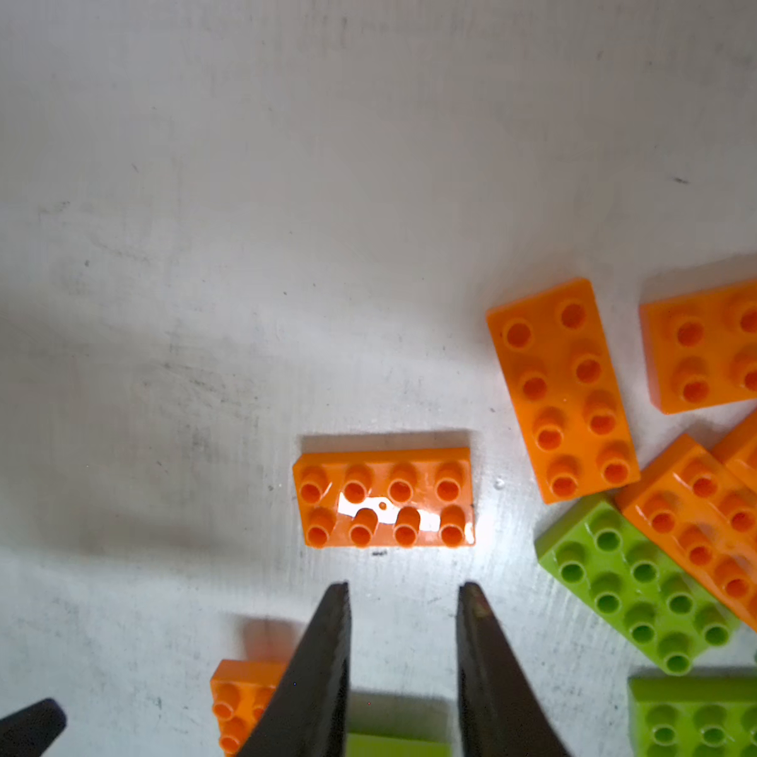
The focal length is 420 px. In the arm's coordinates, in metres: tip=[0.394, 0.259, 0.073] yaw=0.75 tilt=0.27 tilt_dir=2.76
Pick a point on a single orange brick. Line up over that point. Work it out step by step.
Single orange brick: at (383, 499)
Spot straight below the gripper: (415, 495)
Offset right in the picture ≈ -0.011 m
Offset up in the picture ≈ -0.003 m
Picture right, in the arm's axes = (cos(yaw), sin(yaw)) = (cos(0.75), sin(0.75)) = (0.732, 0.682)
Picture up, in the arm's axes = (-sin(yaw), cos(yaw)) = (-0.682, 0.732)
Move = offset right × picture right + offset up × picture up = -0.011 × (0.732, 0.682) + (-0.003) × (-0.682, 0.732) = (-0.006, -0.010) m
Target = tip + move = (0.394, 0.259) + (-0.006, -0.010) = (0.388, 0.249) m
Length of the move = √((-0.006)² + (-0.010)²) = 0.012 m
Lined up before moving (within 0.02 m)? 0.012 < 0.02, so yes
